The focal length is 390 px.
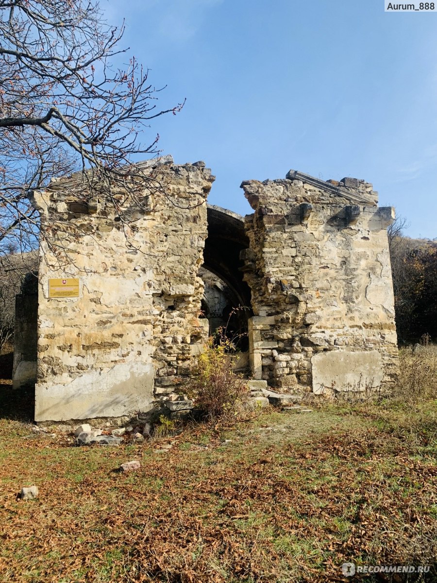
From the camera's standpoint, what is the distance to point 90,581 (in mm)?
2586

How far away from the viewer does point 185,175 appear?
7637 millimetres

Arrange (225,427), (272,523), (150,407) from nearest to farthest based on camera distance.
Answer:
(272,523), (225,427), (150,407)

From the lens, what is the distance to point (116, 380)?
265 inches

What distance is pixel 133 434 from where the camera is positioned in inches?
248

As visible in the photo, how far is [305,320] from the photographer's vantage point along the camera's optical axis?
304 inches

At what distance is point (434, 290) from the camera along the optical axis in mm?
17344

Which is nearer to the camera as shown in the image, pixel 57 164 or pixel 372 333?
pixel 57 164

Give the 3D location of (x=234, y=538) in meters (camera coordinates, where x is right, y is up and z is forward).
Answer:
(0.12, -1.82, 2.88)

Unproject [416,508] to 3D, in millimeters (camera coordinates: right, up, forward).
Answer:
(1551, -1703, 3053)

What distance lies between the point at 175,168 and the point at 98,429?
497cm

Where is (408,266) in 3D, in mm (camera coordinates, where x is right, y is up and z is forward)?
(9091, 1173, 18625)

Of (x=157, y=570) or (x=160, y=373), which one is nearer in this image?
(x=157, y=570)

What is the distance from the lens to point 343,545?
2.71 m

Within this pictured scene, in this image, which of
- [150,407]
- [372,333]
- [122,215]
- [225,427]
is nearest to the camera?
[122,215]

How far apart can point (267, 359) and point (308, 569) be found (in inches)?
204

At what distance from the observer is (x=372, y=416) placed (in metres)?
5.87

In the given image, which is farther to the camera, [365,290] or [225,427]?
[365,290]

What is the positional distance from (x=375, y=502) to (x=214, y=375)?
127 inches

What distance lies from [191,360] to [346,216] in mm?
4427

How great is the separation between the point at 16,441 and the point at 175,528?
397 centimetres

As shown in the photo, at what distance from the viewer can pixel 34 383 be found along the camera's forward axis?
343 inches

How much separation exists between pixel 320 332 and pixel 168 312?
9.96 ft
